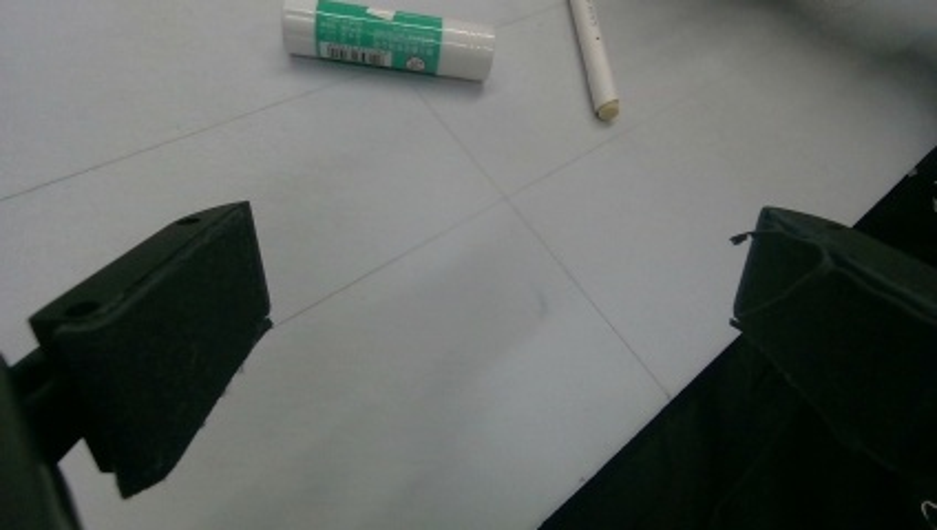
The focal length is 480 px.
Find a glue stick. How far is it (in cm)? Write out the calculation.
Position in the image: (343, 32)
Endpoints: (283, 23), (491, 54)
Apparent size = √((491 − 283)² + (54 − 23)²) = 210 px
Actual size ≈ 9.3 cm
Depth = focal length × actual size / apparent size = 480 × 9.3 / 210 = 21.3 cm
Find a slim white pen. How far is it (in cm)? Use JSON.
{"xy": [597, 73], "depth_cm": 25.2}
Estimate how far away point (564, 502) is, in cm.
15.9
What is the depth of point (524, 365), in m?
0.178
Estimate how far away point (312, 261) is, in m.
0.179
